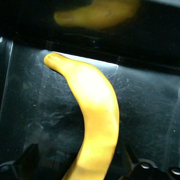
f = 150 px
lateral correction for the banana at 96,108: right
